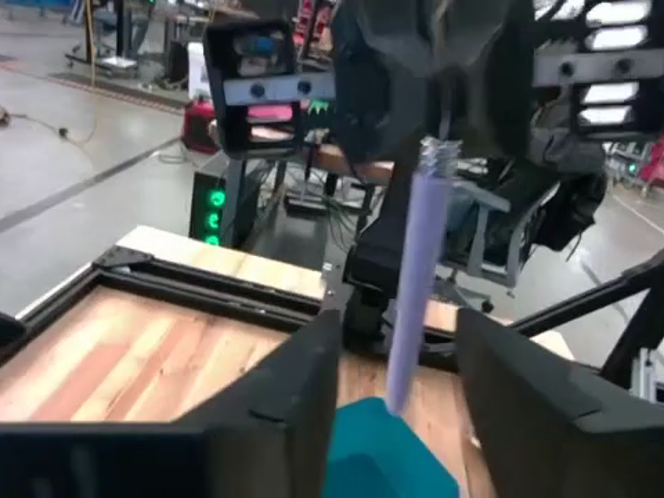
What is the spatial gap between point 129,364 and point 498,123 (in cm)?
48.7

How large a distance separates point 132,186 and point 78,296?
2711 mm

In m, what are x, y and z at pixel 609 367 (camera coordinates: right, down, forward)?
(0.386, 0.165, 0.594)

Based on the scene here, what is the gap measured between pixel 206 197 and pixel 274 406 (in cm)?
219.8

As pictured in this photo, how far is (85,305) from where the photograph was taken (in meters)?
0.59

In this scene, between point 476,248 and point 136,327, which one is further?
point 476,248

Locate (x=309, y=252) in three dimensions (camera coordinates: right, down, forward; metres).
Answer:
(-0.120, 0.019, 2.456)

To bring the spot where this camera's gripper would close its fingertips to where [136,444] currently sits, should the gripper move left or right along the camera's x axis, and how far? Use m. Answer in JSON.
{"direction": "left", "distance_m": 0.033}

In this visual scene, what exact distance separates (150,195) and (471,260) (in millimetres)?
2149

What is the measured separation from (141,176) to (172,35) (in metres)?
2.84

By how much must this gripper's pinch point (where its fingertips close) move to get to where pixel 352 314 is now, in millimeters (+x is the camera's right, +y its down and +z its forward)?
(11, 70, 506)

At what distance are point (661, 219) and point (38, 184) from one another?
5.74m

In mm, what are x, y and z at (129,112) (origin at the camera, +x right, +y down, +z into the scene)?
(-1975, -1334, 4508)

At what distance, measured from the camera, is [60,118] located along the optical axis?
3.93 m

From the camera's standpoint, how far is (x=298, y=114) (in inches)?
7.84

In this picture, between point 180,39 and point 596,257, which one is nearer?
point 596,257

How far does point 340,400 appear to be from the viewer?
52.7cm

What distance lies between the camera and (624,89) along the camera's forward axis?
17.1cm

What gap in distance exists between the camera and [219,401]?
0.209 ft

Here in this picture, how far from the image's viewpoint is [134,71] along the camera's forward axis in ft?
17.48

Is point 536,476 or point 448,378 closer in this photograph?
point 536,476

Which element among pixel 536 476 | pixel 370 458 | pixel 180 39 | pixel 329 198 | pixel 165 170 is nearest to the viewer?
pixel 536 476

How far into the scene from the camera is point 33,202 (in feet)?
8.56

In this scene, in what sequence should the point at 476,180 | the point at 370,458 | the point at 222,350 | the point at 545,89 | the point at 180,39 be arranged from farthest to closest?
the point at 180,39 → the point at 476,180 → the point at 222,350 → the point at 370,458 → the point at 545,89

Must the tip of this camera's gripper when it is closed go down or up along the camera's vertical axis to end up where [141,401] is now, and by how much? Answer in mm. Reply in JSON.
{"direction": "down", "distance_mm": 138}

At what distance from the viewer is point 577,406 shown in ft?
0.19

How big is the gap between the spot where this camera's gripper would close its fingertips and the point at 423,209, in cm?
4.3
